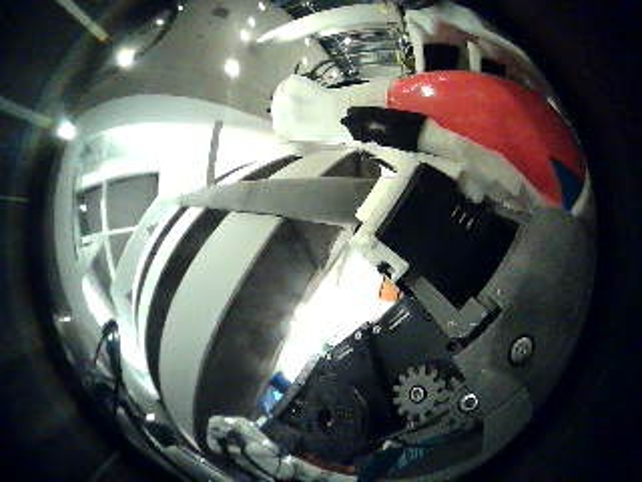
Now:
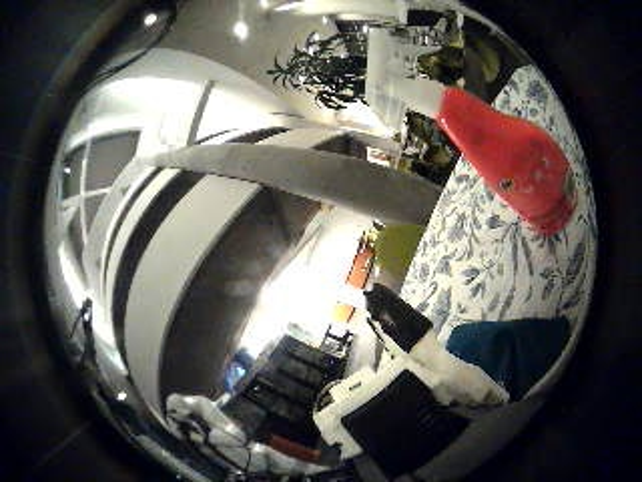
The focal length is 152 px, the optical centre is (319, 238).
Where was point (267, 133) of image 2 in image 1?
[281, 164]
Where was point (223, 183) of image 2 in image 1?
[247, 218]
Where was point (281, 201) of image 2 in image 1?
[305, 233]
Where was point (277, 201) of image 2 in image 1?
[301, 233]
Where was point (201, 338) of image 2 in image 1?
[237, 363]
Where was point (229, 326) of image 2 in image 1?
[265, 351]
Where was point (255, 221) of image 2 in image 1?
[283, 253]
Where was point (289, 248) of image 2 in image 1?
[317, 270]
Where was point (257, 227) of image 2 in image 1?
[284, 256]
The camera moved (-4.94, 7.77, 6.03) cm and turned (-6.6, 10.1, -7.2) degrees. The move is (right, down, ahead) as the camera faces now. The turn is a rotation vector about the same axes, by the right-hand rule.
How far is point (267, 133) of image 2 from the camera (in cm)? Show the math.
Same point in image 1: (281, 164)
Lens distortion: too large to triangulate
Depth ≈ 383.6 cm
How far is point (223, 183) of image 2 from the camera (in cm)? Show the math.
Same point in image 1: (247, 218)
Lens distortion: too large to triangulate
Depth ≈ 202.8 cm
